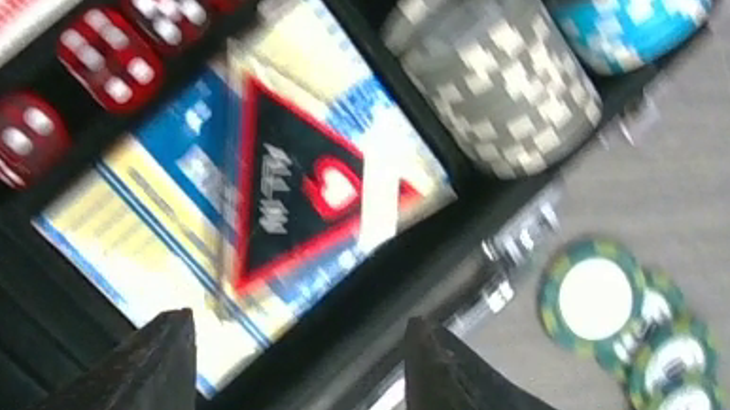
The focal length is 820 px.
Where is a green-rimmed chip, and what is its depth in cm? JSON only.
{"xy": [590, 293], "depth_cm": 28.1}
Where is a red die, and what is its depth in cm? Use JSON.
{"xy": [17, 140], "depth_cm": 19.3}
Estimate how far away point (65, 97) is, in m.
0.204
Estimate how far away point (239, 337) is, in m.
0.218
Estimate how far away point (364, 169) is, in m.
0.213
